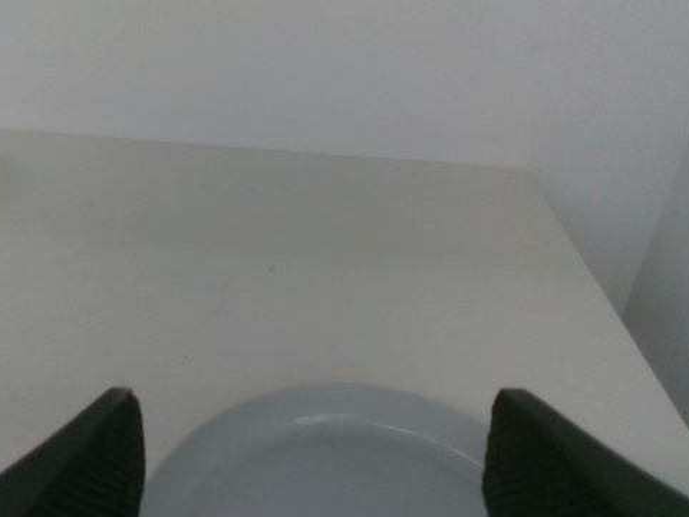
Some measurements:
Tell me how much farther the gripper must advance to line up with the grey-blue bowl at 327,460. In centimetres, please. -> 15.0 cm.
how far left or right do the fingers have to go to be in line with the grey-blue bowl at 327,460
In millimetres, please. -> 14 mm right.
